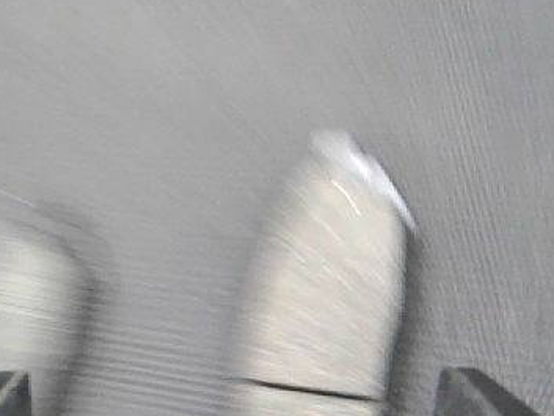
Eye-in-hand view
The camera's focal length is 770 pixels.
### need distance the surface at (x=333, y=109) to the surface at (x=160, y=153)
Options: 10 cm | 21 cm | 3 cm | 5 cm
5 cm

### Range to the surface at (x=118, y=14)?
Options: 50 cm | 25 cm
25 cm

### I'm checking: the surface at (x=427, y=284) further than 40 cm from the camera?
Options: No | Yes
No

### dist the surface at (x=242, y=328) to the surface at (x=427, y=284)?
Options: 9 cm | 5 cm
5 cm

### Report the depth value at the surface at (x=242, y=328).
Options: 21 cm | 45 cm
21 cm

### What's the range from the camera to the surface at (x=160, y=153)?
Options: 47 cm | 6 cm | 23 cm | 11 cm
23 cm

### distance camera the surface at (x=333, y=109)
Options: 22 cm | 12 cm
22 cm

